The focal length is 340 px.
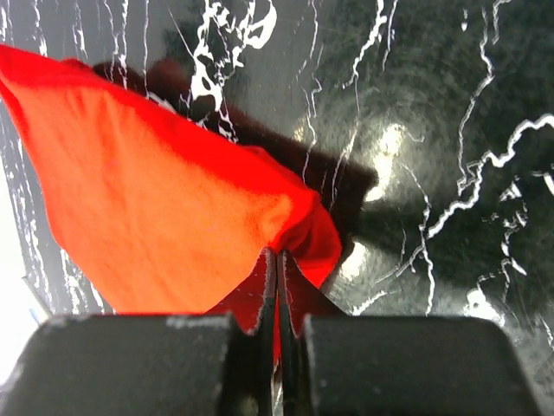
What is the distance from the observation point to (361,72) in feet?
0.439

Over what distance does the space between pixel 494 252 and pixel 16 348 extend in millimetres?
986

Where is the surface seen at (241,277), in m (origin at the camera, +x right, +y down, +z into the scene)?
(-0.020, 0.034, 0.175)

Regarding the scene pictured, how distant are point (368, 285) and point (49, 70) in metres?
0.253

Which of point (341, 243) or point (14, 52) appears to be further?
point (14, 52)

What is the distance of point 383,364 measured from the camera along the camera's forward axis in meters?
0.031

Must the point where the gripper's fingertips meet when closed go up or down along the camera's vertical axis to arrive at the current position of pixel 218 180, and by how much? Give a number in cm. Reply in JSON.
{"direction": "up", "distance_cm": 3.4}

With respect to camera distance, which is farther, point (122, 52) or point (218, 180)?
point (122, 52)

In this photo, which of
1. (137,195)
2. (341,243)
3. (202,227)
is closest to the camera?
(341,243)

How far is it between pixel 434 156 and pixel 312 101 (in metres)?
0.058

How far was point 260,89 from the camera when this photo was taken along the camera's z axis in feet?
0.552

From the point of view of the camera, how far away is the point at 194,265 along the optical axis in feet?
0.654

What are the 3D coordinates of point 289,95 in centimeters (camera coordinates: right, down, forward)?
(0.4, -5.4, 15.9)

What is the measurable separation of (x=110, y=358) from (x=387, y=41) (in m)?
0.133

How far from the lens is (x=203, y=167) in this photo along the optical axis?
0.168 meters

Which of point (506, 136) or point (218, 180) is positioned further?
point (218, 180)

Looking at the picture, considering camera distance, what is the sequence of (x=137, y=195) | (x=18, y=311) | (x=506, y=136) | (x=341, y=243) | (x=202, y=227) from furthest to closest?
1. (x=18, y=311)
2. (x=137, y=195)
3. (x=202, y=227)
4. (x=341, y=243)
5. (x=506, y=136)

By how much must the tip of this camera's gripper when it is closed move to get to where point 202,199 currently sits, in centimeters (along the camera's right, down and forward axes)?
(-3.8, -2.5, 2.4)

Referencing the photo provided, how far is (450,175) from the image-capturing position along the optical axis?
0.402 feet

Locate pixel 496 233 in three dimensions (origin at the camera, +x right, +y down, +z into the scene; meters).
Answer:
(0.076, 0.008, 0.117)

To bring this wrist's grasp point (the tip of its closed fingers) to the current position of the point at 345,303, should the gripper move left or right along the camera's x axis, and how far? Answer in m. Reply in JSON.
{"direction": "right", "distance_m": 0.034}

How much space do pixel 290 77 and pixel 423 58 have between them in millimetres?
60

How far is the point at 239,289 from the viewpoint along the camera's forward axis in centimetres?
9.8

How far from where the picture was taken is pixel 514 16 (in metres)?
0.100

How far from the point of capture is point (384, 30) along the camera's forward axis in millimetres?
124

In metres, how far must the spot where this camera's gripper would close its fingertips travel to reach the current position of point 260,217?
0.019
